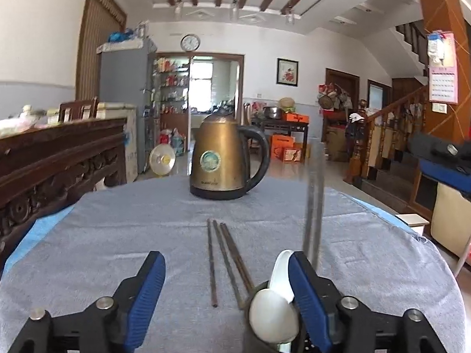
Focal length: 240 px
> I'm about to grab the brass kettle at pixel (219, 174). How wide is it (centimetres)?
about 19.5 cm
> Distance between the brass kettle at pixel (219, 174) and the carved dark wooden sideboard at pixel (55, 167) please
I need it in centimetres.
about 40.5 cm
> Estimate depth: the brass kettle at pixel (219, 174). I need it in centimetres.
about 58.8 cm
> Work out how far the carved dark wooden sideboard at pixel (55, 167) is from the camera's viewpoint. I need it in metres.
about 0.466 m
